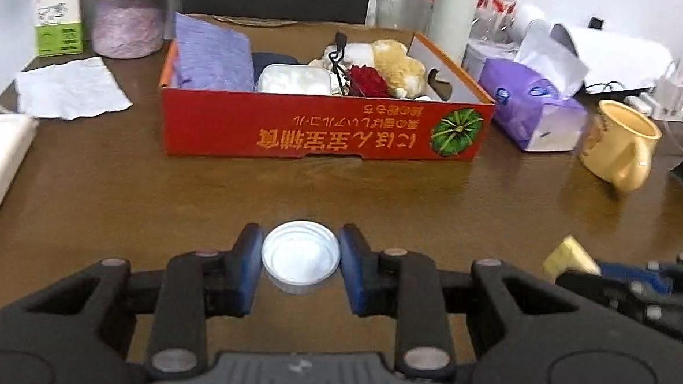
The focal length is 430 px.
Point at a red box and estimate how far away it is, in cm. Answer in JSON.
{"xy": [202, 123], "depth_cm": 36.9}
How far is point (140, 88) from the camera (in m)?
0.493
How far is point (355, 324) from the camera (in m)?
0.254
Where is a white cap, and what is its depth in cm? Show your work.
Pixel: (298, 251)
Endpoints: (270, 278), (329, 230)
Size in pixels = √((329 − 270)² + (278 − 230)²) = 76 px
Real size ≈ 2.3 cm
Distance = focal length × real size ÷ size in pixels = 430 × 2.3 ÷ 76 = 13.0 cm
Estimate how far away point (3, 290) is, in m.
0.227
